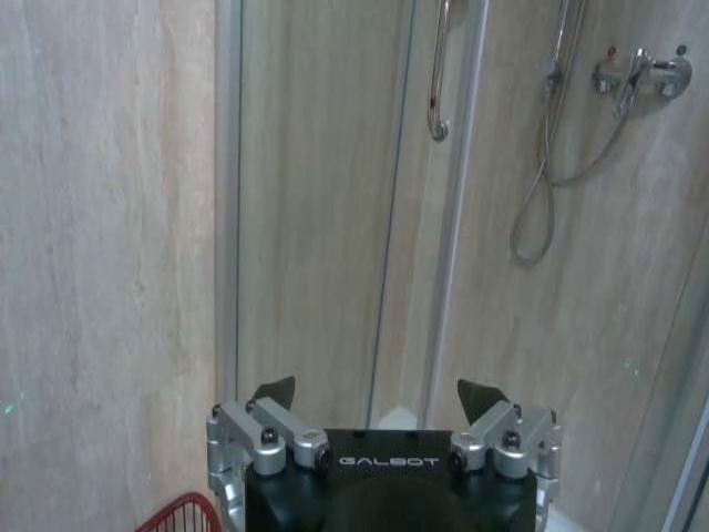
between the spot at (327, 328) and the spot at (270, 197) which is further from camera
the spot at (327, 328)
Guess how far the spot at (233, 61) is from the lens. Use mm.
654 millimetres
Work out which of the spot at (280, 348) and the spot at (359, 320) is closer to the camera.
the spot at (280, 348)
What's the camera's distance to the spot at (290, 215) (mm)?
790 millimetres
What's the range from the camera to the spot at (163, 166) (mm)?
625 millimetres
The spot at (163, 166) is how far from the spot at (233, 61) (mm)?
188 millimetres
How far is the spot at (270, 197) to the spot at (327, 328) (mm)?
287 millimetres
